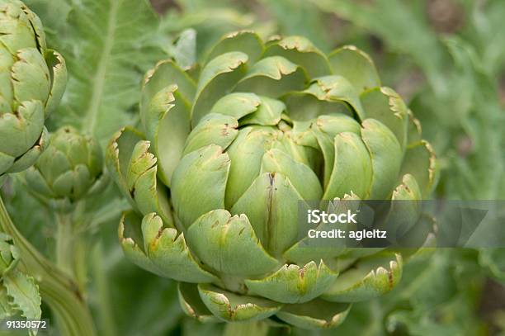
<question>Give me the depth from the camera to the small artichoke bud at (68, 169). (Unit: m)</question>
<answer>Approx. 0.512 metres</answer>
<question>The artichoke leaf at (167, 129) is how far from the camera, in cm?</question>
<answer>Approx. 51.0 centimetres</answer>
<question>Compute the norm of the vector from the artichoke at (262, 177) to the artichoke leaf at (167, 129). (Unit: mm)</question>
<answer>Approx. 54 millimetres</answer>
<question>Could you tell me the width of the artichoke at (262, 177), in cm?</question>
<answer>Approx. 11.6 centimetres</answer>
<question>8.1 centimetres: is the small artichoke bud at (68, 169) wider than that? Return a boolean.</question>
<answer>False</answer>
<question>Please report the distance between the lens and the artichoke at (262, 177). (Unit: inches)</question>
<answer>Approx. 18.8 inches</answer>
